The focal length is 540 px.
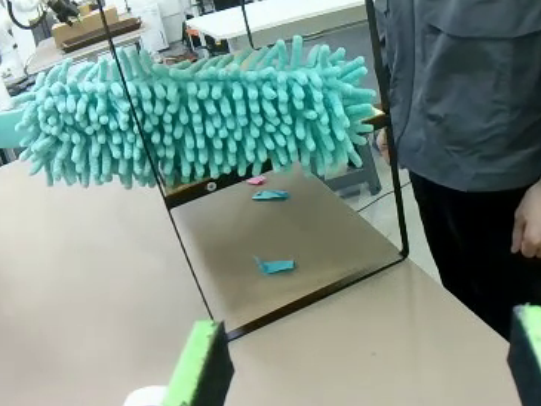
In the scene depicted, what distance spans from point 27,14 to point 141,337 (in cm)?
219.2

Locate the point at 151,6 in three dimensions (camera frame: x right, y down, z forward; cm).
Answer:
(-141.3, -222.1, 576.6)

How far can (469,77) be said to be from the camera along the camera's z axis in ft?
1.867

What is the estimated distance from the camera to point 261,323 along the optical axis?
1.636 feet

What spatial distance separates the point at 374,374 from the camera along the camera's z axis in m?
0.415

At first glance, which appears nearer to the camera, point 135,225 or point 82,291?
point 82,291

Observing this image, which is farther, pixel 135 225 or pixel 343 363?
pixel 135 225

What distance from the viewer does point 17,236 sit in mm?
788

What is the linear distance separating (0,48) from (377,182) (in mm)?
2070

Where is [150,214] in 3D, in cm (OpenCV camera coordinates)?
(-17.2, 1.7, 74.9)

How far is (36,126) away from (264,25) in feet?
5.090

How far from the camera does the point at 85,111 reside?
0.396 metres

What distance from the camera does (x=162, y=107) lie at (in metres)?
0.403

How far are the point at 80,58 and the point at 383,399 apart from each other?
6.922 ft

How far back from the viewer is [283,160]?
43.4 centimetres

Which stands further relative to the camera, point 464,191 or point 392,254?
point 464,191

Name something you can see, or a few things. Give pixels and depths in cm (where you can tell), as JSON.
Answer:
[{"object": "shelf", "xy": [380, 58]}, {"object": "duster", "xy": [199, 117], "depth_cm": 40.9}]

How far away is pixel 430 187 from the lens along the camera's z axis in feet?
2.501
